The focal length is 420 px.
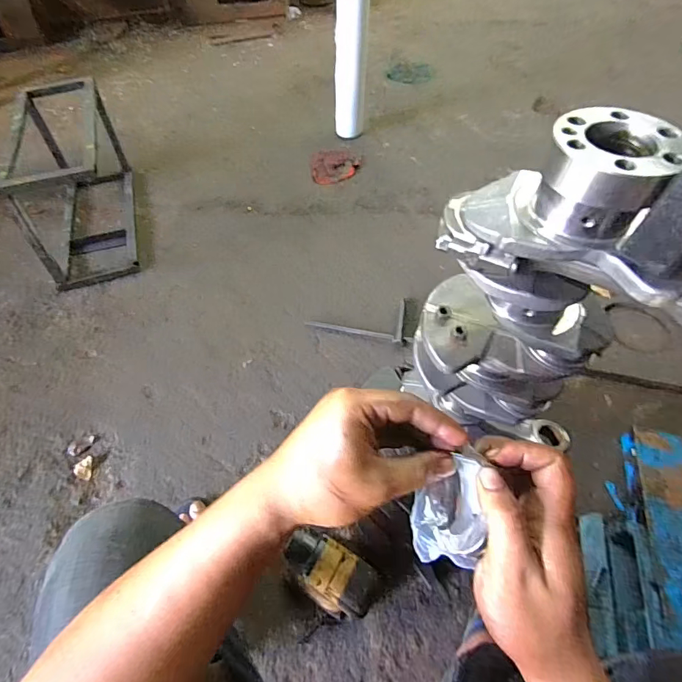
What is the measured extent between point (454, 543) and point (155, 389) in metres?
0.839

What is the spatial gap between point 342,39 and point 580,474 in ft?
4.584

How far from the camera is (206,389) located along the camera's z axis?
0.964m

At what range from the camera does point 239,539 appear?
0.274 metres

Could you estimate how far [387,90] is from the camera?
5.837 ft

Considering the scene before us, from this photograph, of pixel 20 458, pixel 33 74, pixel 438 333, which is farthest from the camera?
pixel 33 74

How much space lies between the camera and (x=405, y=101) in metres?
1.720

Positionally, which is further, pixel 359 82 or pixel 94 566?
pixel 359 82

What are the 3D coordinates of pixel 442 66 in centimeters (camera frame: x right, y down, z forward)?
(46.4, -130.7, 192.6)

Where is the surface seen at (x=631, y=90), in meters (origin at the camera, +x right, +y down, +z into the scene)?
(1.160, -1.035, 1.772)

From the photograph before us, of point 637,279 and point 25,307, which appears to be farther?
point 25,307

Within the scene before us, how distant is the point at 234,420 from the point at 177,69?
1.893m

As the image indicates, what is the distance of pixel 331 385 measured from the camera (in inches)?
39.00

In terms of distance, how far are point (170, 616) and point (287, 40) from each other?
253.5cm

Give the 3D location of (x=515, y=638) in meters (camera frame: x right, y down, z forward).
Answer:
(0.094, 0.165, 0.269)

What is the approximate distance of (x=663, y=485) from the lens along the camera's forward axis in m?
0.879

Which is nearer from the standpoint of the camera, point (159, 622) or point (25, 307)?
point (159, 622)

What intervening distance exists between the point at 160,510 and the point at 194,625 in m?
0.143

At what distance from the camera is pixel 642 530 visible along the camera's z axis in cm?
82.3

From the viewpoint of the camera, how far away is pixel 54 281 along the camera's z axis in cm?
107.2

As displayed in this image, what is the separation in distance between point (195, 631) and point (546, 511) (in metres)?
0.228

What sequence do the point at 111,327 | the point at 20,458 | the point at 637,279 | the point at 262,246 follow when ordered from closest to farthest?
the point at 637,279, the point at 20,458, the point at 111,327, the point at 262,246

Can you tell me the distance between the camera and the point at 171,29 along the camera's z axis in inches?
82.85
